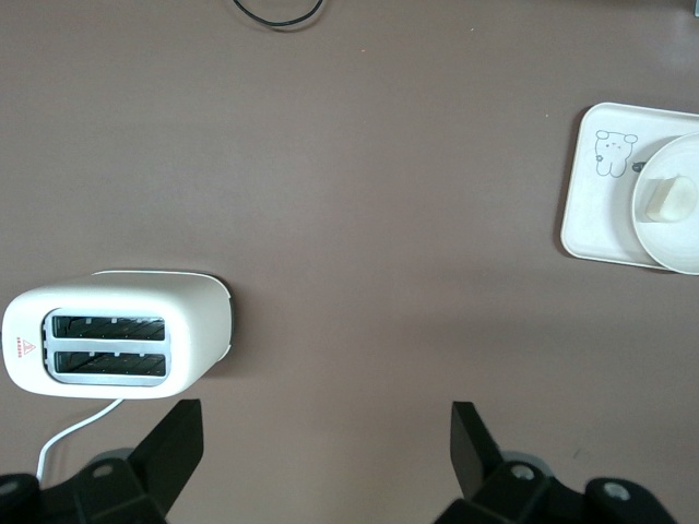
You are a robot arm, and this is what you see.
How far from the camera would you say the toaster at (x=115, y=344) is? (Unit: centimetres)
approx. 50.6 centimetres
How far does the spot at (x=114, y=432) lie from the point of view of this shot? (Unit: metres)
approx. 0.656 metres
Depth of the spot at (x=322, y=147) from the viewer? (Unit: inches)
approx. 24.0 inches
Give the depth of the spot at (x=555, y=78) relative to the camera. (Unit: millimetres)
approx. 597 millimetres
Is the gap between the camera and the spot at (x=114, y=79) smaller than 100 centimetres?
yep
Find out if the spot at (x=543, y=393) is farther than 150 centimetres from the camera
nope
